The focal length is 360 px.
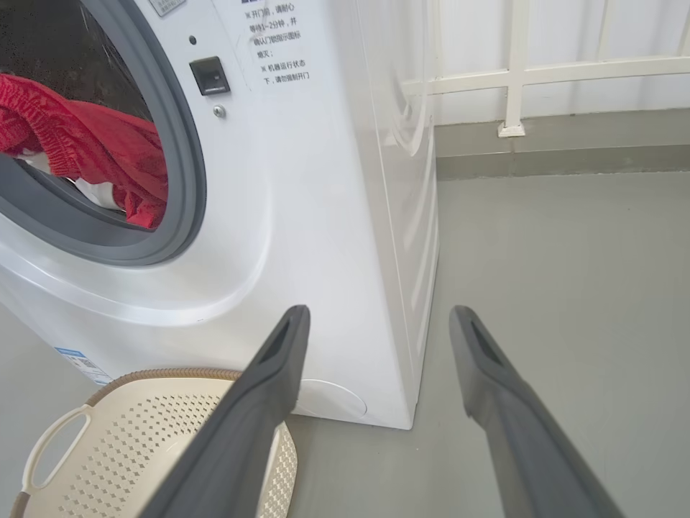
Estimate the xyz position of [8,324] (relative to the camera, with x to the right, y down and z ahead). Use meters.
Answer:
(-0.848, 0.166, 0.901)

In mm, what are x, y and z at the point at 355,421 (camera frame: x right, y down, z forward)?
(14, 215, 459)

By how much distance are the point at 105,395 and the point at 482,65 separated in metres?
1.042

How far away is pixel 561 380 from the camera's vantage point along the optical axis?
465 millimetres

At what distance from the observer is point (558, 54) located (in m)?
0.833

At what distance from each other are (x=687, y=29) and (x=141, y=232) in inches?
45.60

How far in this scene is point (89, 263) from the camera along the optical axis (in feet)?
1.356

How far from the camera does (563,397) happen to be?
44.8cm

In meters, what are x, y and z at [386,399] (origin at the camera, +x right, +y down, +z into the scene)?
(0.047, 0.162, 0.397)

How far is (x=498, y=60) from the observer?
0.865 meters

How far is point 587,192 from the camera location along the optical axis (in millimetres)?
789

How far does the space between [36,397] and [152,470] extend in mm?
358

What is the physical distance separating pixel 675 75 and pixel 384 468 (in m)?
1.174

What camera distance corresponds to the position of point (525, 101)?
97.6 cm

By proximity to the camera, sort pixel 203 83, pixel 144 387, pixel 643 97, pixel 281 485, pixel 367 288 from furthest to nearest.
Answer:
pixel 643 97, pixel 144 387, pixel 281 485, pixel 367 288, pixel 203 83

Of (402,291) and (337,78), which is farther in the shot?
(402,291)

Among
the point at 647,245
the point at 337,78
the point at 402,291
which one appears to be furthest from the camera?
the point at 647,245

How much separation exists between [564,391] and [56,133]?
2.060ft

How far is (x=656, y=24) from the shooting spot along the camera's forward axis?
0.736 metres

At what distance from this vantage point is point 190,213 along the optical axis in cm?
31.2

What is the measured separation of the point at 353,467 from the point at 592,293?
47.5 centimetres

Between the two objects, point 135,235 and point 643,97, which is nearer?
point 135,235

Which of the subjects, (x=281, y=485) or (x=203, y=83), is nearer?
(x=203, y=83)
